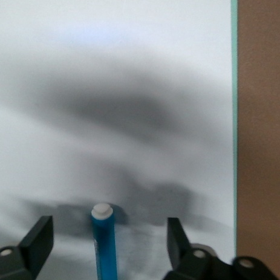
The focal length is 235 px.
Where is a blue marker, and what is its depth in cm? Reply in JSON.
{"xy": [105, 249], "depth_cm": 16.6}
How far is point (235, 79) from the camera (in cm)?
14.5
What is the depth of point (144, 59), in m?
0.144
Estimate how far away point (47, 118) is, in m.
0.155
